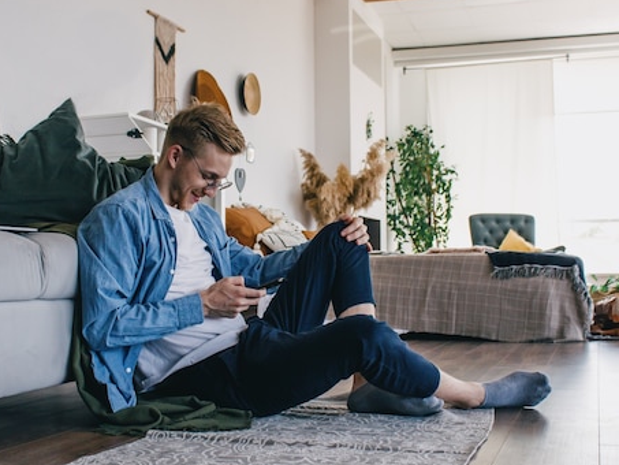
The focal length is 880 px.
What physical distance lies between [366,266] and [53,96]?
86.2 inches

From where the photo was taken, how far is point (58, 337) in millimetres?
2123

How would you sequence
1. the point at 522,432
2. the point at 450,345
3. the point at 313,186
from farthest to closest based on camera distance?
the point at 313,186, the point at 450,345, the point at 522,432

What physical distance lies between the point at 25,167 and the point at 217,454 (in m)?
1.27

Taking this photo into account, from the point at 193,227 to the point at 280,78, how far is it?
4.84m

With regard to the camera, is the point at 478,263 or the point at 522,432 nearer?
the point at 522,432

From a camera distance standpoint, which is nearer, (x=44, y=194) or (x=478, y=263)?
(x=44, y=194)

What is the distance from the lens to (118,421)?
213 cm

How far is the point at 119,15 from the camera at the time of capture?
14.9ft

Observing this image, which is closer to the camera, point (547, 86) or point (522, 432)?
point (522, 432)

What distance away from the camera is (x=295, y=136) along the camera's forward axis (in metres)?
7.44

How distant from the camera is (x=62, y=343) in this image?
2.14 meters

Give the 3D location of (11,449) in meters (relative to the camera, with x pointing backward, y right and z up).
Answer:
(-1.99, -0.68, -0.49)

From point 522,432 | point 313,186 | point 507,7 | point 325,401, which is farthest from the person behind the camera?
point 507,7

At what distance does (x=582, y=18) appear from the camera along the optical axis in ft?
30.0

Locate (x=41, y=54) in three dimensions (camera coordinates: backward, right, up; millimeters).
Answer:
(-3859, -1193, 794)

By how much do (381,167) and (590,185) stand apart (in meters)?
3.45

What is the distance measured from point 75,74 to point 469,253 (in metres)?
2.37

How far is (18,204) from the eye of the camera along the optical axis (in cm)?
260

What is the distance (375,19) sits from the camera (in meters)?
8.88

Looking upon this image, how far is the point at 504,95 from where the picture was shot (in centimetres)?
996

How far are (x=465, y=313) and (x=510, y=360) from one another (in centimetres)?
104

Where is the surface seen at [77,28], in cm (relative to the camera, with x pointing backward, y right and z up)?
(-414, -111, 98)
